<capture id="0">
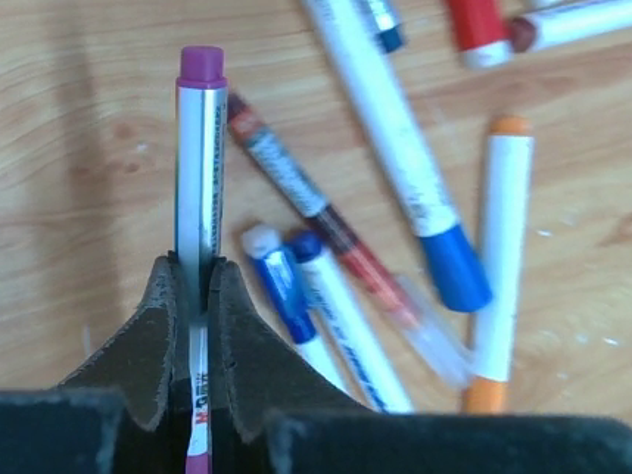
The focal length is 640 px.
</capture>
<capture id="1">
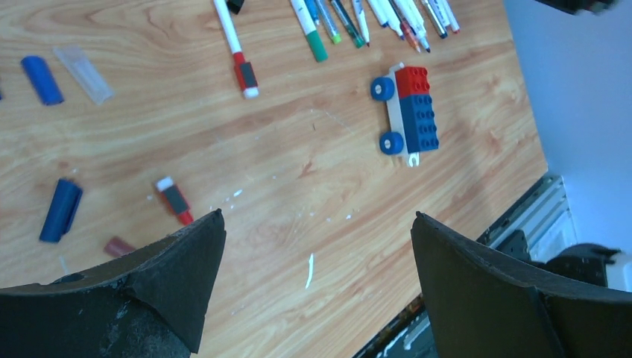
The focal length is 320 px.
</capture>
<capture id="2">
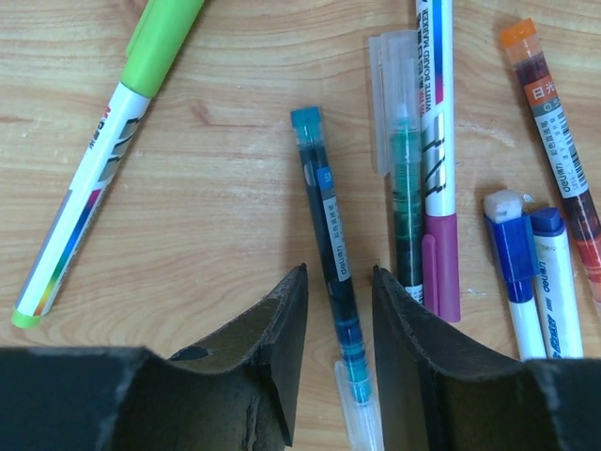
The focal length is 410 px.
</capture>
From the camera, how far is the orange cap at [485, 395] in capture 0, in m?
0.242

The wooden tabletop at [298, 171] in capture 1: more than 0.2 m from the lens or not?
yes

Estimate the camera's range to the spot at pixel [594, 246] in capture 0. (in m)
0.263

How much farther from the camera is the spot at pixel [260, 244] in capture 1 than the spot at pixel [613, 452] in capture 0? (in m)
0.259

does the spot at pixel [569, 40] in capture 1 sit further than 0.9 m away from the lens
no

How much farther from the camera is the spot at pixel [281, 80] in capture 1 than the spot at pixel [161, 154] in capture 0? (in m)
0.123

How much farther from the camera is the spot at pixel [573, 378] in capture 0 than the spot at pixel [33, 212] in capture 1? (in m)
0.057

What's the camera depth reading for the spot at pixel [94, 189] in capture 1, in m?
0.229

